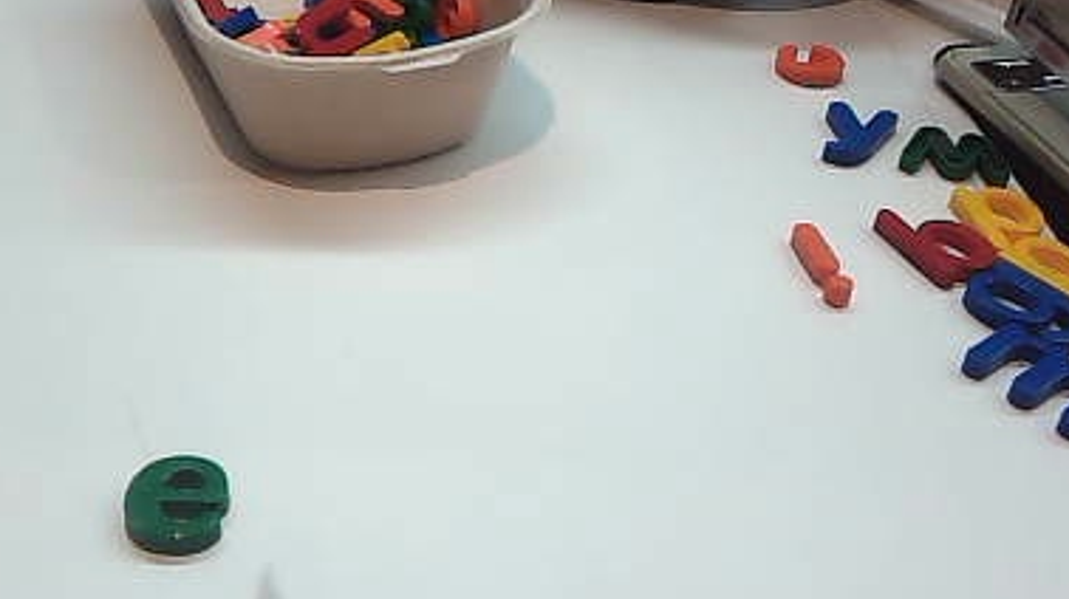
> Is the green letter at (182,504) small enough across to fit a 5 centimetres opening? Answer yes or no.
Yes
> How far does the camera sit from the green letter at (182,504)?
The green letter at (182,504) has a depth from the camera of 27.8 centimetres.
